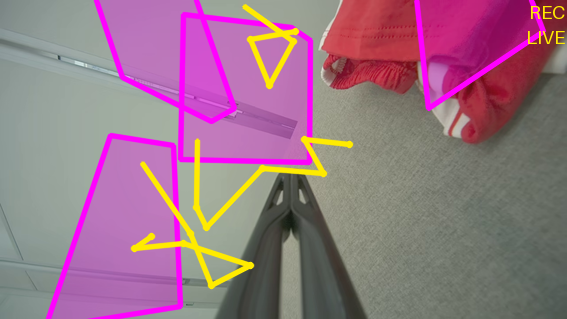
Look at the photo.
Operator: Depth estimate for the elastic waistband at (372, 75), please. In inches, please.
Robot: about 6.0 in
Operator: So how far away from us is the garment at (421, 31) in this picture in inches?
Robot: about 4.6 in
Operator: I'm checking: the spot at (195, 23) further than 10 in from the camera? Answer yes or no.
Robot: yes
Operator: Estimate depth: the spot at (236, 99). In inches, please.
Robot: about 28.1 in
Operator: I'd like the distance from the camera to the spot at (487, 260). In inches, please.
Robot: about 4.4 in
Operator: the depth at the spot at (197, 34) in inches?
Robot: about 23.6 in
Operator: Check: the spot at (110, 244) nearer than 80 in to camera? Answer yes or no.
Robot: yes
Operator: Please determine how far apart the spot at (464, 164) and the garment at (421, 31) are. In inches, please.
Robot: about 3.3 in
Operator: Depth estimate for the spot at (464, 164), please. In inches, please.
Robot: about 5.2 in
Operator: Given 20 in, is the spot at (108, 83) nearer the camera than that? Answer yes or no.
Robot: no
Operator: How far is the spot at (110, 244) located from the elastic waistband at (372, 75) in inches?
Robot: about 49.4 in
